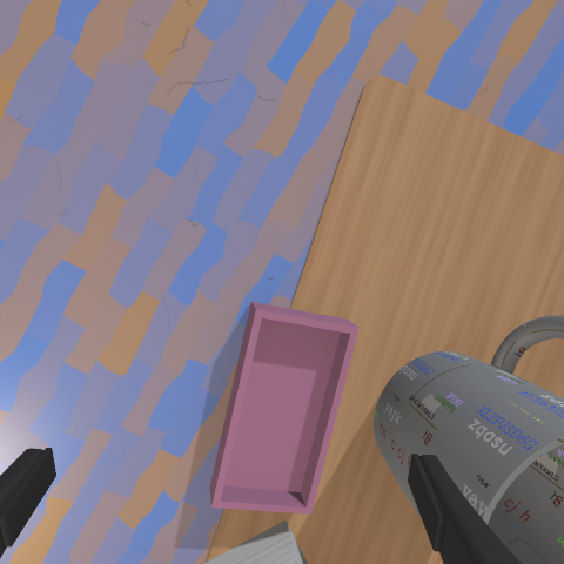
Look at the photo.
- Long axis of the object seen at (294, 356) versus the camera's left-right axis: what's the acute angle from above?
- 77°
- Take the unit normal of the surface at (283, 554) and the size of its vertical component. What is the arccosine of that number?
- 90°
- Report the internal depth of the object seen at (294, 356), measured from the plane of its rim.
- 11 millimeters
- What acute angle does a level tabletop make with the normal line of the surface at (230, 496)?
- 2°
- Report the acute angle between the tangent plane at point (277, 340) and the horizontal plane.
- 0°
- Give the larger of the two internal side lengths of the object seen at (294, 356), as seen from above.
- 84 millimeters
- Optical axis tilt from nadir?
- 16°
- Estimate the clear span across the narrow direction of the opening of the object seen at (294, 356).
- 40 millimeters
